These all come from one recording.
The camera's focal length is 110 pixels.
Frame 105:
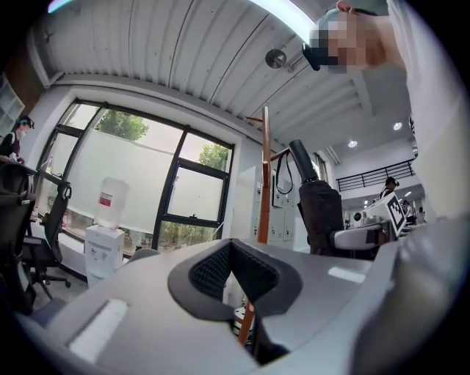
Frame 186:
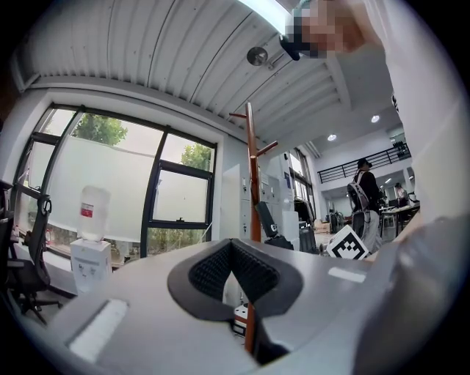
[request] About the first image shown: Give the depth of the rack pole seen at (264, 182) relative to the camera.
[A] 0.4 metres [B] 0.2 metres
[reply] A
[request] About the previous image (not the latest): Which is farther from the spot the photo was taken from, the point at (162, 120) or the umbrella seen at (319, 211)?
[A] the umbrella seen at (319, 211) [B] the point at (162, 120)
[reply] B
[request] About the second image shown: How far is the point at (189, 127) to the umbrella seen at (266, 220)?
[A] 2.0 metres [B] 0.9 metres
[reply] A
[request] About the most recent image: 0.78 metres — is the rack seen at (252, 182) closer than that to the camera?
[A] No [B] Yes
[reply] B
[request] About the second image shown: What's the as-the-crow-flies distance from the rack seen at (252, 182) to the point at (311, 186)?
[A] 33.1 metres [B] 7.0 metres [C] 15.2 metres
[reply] B
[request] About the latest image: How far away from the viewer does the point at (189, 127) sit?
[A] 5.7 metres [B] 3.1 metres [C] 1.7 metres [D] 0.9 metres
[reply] C
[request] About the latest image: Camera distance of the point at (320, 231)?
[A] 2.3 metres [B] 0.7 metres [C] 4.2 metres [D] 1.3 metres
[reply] C
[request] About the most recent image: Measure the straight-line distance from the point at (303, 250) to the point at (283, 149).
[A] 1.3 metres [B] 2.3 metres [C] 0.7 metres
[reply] B
